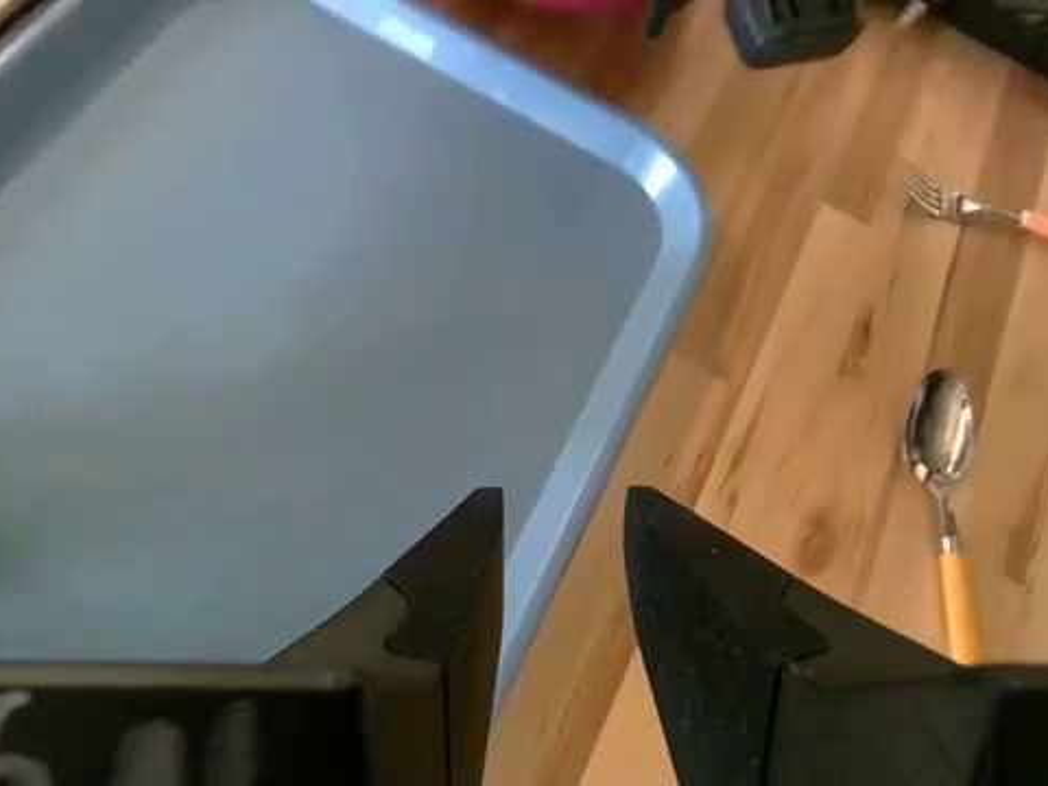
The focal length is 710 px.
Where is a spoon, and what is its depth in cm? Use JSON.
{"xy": [942, 444], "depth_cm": 37.4}
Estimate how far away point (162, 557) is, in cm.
30.1
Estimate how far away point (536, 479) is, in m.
0.34
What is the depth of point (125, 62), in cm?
37.3
